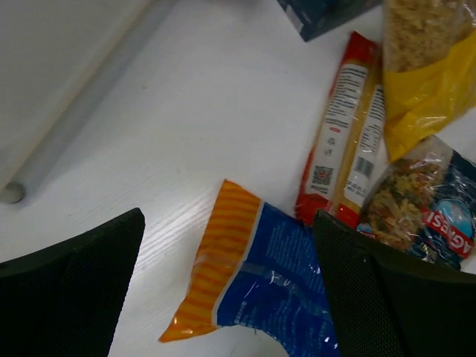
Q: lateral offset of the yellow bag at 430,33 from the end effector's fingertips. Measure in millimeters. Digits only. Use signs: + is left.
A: -201
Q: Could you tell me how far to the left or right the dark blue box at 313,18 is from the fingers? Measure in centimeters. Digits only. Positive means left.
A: -10.3
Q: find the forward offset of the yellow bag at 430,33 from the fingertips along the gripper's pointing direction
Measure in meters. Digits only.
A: 0.225
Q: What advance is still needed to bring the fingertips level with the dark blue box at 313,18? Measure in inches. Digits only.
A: 13.0
